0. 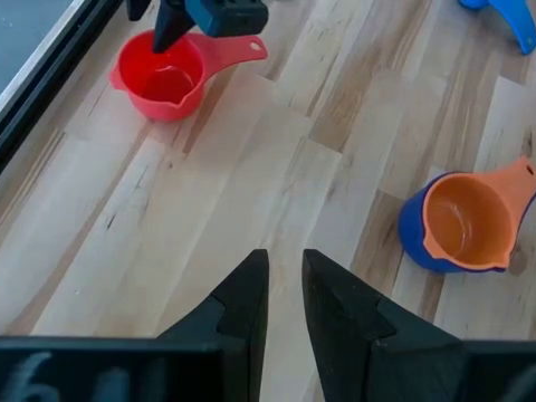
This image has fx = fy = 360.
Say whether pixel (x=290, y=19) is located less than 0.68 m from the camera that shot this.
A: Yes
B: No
A
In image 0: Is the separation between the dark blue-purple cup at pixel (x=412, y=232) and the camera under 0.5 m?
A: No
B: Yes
B
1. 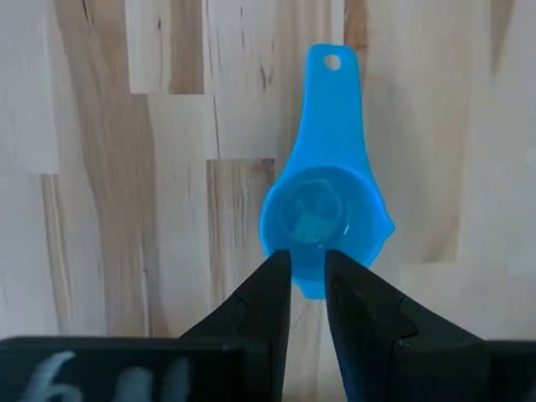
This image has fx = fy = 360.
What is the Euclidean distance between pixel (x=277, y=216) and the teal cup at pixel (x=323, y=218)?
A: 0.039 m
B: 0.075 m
A
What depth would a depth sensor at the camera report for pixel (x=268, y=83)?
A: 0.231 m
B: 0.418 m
A
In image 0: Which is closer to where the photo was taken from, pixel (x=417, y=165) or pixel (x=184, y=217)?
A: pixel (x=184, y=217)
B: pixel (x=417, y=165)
A
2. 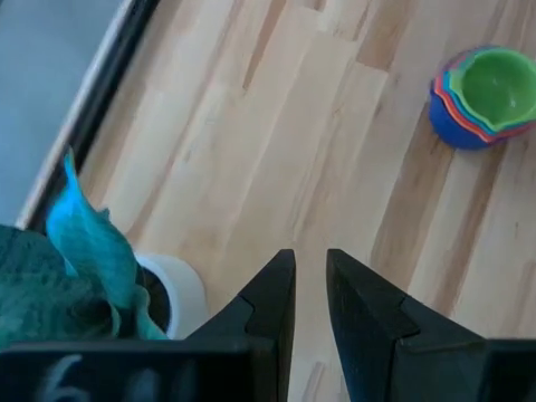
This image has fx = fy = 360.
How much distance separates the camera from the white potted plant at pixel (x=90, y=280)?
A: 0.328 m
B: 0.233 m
B
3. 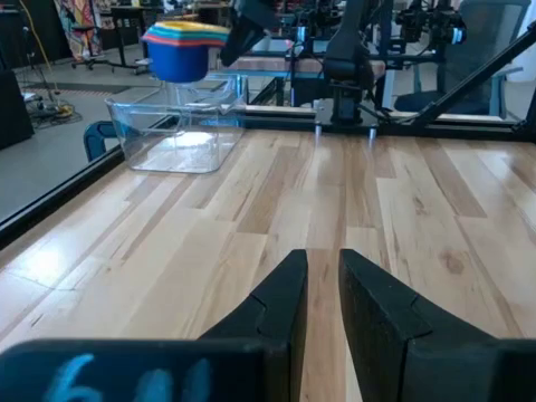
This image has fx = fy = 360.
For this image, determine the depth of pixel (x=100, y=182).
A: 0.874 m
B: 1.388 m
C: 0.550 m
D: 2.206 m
C
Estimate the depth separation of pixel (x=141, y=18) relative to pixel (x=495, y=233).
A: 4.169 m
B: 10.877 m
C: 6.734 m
A
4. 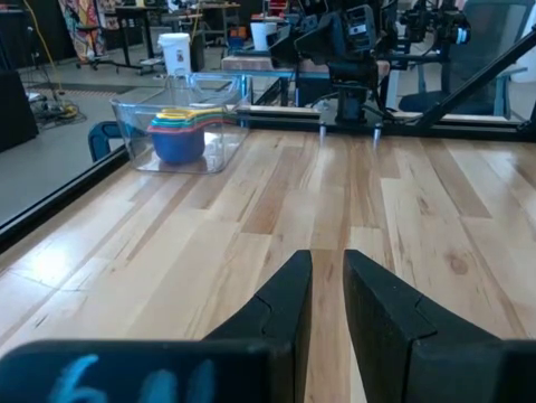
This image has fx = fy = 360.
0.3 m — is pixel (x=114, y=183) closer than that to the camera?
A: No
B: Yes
A
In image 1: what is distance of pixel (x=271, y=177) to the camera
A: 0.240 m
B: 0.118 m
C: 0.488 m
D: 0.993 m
A
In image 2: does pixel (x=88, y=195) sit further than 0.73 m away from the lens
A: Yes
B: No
B
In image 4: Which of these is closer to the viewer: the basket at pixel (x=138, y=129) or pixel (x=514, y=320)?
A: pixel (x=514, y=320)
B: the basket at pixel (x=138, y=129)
A
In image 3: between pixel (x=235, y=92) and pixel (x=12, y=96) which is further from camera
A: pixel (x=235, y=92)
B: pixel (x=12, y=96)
B
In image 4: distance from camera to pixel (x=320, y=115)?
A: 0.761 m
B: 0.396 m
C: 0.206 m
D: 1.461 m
A
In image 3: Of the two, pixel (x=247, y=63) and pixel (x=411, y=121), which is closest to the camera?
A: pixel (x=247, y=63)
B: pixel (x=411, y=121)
B
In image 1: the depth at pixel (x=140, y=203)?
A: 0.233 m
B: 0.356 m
A
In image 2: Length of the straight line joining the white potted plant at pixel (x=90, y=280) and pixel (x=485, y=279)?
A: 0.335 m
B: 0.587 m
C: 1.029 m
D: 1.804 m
A
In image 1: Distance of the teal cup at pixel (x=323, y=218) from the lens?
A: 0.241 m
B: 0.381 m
A
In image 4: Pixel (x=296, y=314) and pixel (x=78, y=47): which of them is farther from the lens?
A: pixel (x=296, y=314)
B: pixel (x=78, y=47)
B
